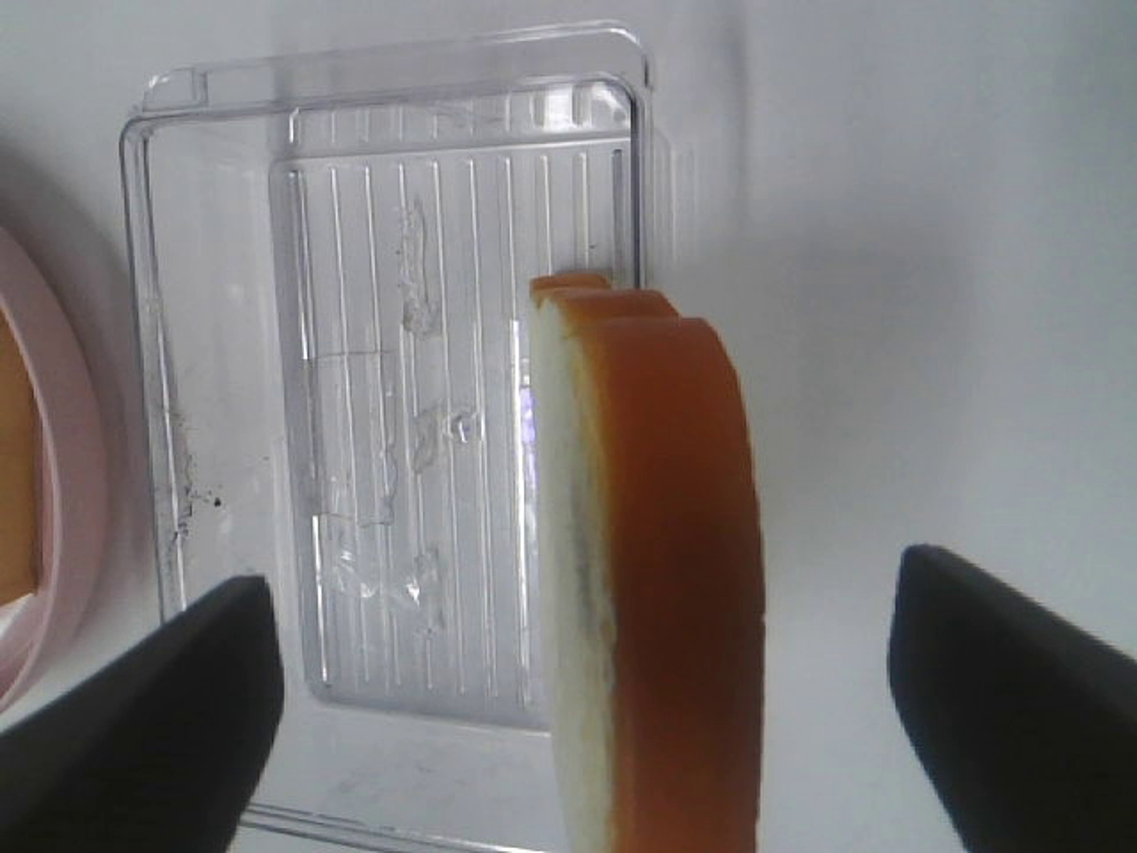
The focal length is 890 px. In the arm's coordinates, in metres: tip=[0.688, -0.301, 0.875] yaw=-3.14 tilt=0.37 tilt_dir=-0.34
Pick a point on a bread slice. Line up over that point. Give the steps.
Bread slice: pixel (647, 569)
Where the gripper would land: (583, 606)
Error right in the image ≈ 0.012 m
Error up in the image ≈ 0.013 m
Image right, in the arm's axes = (cos(yaw), sin(yaw)) = (cos(-3.14), sin(-3.14)) = (-1.000, -0.002)
Image up, in the arm's axes = (-sin(yaw), cos(yaw)) = (0.002, -1.000)
Move = error right × image right + error up × image up = 0.012 × (-1.000, -0.002) + 0.013 × (0.002, -1.000) = (-0.012, -0.013) m
Target = tip + move = (0.688, -0.301) + (-0.012, -0.013) = (0.676, -0.314) m
Length of the move = √((-0.012)² + (-0.013)²) = 0.018 m
Already lined up (within 0.02 m)? 0.018 < 0.02, so yes
